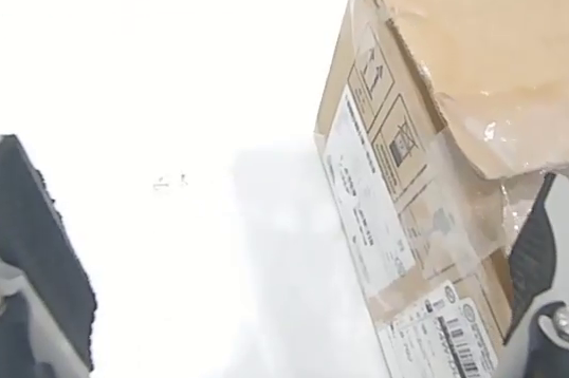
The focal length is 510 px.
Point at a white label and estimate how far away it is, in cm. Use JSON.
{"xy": [379, 247], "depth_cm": 27.6}
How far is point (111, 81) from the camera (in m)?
0.371
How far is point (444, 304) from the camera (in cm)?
21.3
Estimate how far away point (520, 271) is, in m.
0.111
